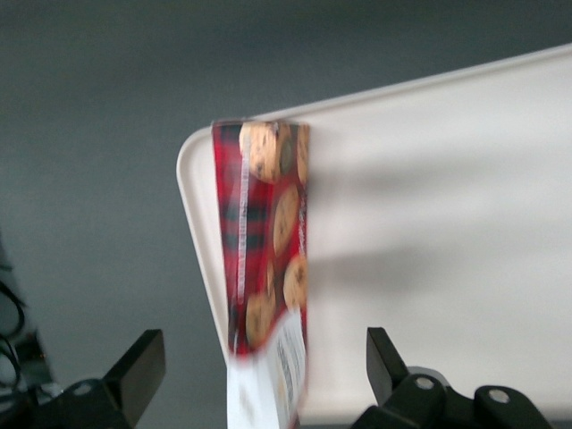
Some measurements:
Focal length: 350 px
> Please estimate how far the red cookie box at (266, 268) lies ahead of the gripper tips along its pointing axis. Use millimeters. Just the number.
22
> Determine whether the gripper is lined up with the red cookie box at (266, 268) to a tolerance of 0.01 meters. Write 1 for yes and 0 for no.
0
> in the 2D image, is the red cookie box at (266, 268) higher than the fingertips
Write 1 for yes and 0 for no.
1
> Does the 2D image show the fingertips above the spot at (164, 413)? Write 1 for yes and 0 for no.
1
